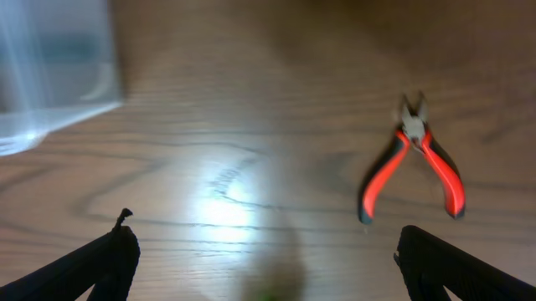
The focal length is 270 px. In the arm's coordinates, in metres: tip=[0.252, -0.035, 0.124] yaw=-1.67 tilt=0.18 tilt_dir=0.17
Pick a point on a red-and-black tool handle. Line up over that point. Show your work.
Red-and-black tool handle: at (383, 167)
Where the gripper would land: (274, 150)
Gap right in the picture ≈ 0.087 m
Gap up in the picture ≈ -0.009 m
Picture right, in the arm's axes = (cos(yaw), sin(yaw)) = (cos(-1.67), sin(-1.67)) = (-0.099, -0.995)
Picture up, in the arm's axes = (-sin(yaw), cos(yaw)) = (0.995, -0.099)
Move = gap right × picture right + gap up × picture up = 0.087 × (-0.099, -0.995) + (-0.009) × (0.995, -0.099) = (-0.018, -0.086) m
New position = tip + move = (0.252, -0.035) + (-0.018, -0.086) = (0.234, -0.121) m
Distance to move = √((-0.018)² + (-0.086)²) = 0.088 m
Already lined up (within 0.02 m)? 0.088 ≥ 0.02, so no
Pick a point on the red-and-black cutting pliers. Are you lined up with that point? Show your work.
Red-and-black cutting pliers: at (412, 133)
Where the gripper would land: (274, 150)
Gap right in the picture ≈ 0.106 m
Gap up in the picture ≈ 0.019 m
Picture right, in the arm's axes = (cos(yaw), sin(yaw)) = (cos(-1.67), sin(-1.67)) = (-0.099, -0.995)
Picture up, in the arm's axes = (-sin(yaw), cos(yaw)) = (0.995, -0.099)
Move = gap right × picture right + gap up × picture up = 0.106 × (-0.099, -0.995) + 0.019 × (0.995, -0.099) = (0.008, -0.107) m
New position = tip + move = (0.252, -0.035) + (0.008, -0.107) = (0.260, -0.142) m
Distance to move = √(0.008² + (-0.107)²) = 0.107 m
Lined up (within 0.02 m)? 0.107 ≥ 0.02, so no
